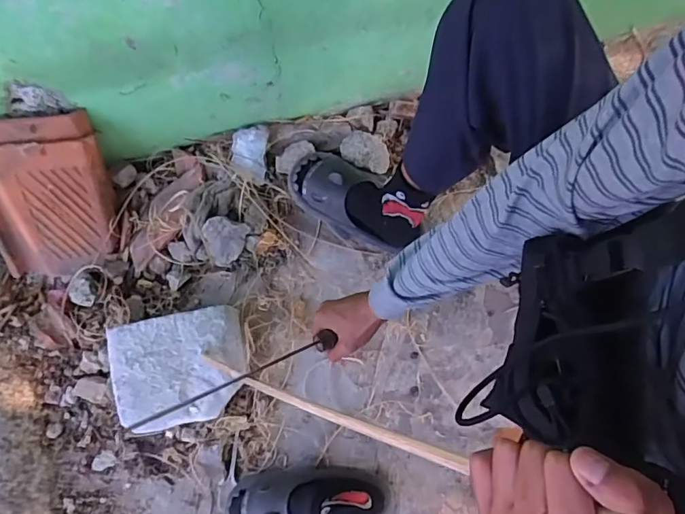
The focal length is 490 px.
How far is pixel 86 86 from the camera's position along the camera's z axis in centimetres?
80.2

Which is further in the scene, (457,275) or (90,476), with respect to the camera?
(90,476)

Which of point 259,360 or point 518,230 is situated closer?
point 518,230

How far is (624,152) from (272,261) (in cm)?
73.6

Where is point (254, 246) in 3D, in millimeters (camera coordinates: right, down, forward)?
(-179, -21, 993)

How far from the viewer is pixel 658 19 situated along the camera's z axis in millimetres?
970

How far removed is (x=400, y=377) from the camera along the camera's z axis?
0.929m

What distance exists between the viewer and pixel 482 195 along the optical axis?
527 millimetres

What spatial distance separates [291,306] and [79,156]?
18.51 inches

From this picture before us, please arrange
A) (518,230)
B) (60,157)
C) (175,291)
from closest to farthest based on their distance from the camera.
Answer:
(518,230), (60,157), (175,291)

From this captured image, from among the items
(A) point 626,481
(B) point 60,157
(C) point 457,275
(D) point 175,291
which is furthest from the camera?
(D) point 175,291

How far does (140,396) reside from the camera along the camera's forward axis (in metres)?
0.853

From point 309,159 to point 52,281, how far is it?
0.595 m

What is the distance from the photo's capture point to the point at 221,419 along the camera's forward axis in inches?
35.83

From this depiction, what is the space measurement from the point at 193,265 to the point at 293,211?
0.234 meters

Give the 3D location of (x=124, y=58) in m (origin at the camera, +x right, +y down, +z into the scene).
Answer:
(-0.341, -0.310, 0.763)

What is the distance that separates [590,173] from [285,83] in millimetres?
647

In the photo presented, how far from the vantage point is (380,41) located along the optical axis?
85.4cm

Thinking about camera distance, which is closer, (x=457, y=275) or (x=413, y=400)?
(x=457, y=275)

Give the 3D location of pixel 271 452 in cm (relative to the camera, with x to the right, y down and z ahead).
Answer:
(-13.4, 36.9, 92.5)

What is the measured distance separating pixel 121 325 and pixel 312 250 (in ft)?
1.264

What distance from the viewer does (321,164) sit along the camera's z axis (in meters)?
0.965

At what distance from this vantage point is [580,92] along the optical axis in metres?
0.560
